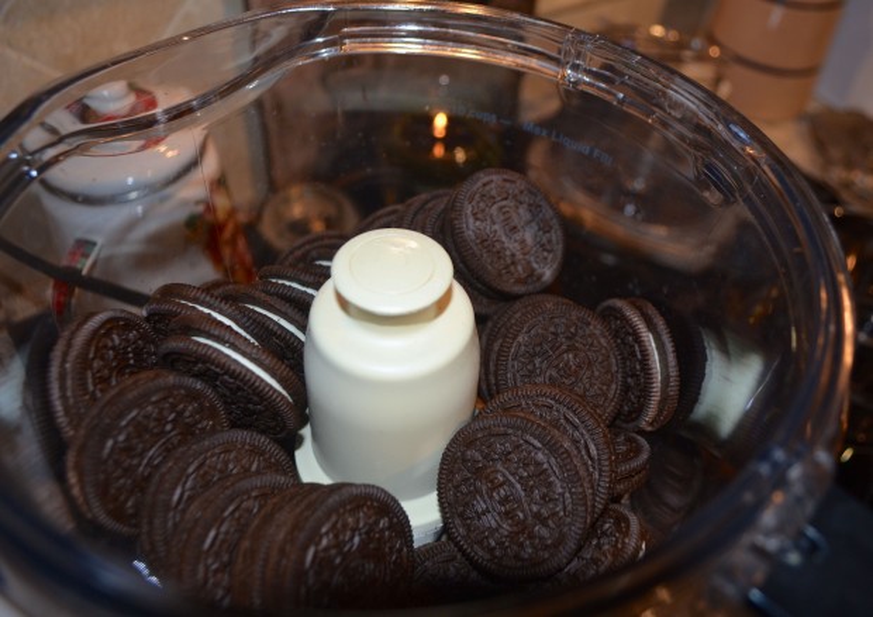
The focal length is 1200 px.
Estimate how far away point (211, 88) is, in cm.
41.5
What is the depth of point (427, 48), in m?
0.43
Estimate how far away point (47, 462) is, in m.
0.33
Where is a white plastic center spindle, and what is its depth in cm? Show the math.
Location: (389, 364)
Edges: (394, 228), (414, 524)
Apparent span = √((414 - 394)² + (524 - 228)²) = 297 px
True span ≈ 8.7 cm
Depth = focal length · true span / apparent span = 1200 · 8.7 / 297 = 35.2 cm
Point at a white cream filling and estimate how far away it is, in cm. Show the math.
Location: (247, 365)
Edges: (192, 337), (293, 399)
Apparent span = √((293 - 192)² + (399 - 337)²) = 119 px
True span ≈ 3.5 cm
Depth = focal length · true span / apparent span = 1200 · 3.5 / 119 = 35.3 cm
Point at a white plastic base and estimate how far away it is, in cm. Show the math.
Location: (411, 506)
Edges: (294, 452), (441, 528)
Apparent span = √((441 - 294)² + (528 - 452)²) = 165 px
True span ≈ 5.2 cm
Depth = focal length · true span / apparent span = 1200 · 5.2 / 165 = 37.8 cm
